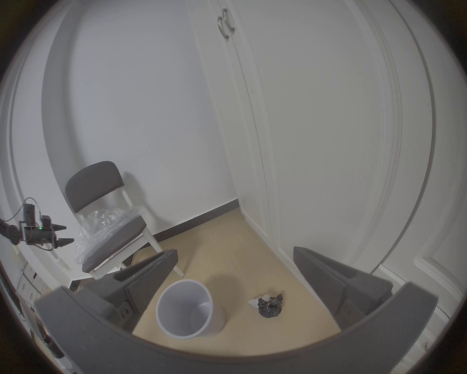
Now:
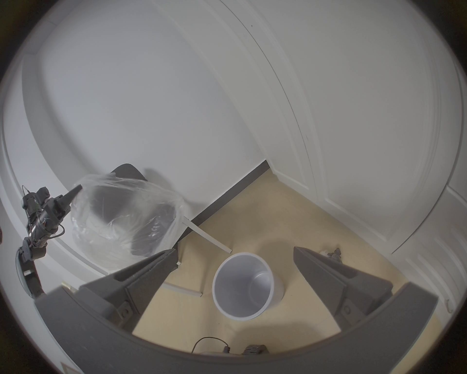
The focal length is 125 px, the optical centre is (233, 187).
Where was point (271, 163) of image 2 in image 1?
[240, 204]
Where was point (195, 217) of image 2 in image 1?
[157, 233]
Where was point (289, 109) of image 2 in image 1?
[262, 169]
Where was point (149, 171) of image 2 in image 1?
[128, 175]
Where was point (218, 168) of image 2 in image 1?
[193, 194]
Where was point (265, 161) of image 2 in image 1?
[237, 200]
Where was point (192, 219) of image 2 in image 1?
[154, 234]
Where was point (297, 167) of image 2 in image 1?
[259, 215]
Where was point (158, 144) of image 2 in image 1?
[145, 154]
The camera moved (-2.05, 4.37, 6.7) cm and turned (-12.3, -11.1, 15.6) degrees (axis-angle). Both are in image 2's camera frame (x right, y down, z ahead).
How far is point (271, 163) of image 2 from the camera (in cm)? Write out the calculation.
Match in image 1: (240, 204)
Lens distortion: small
Without the rotation = (240, 204) rotated by (12.3, 11.1, -15.6) degrees = (265, 171)
Parallax in y = 171 - 163 = 8 px, too small to triangulate
Depth: about 78.1 cm
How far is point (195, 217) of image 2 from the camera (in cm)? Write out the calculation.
Match in image 1: (157, 233)
Lens distortion: too large to triangulate
Depth: about 106.3 cm
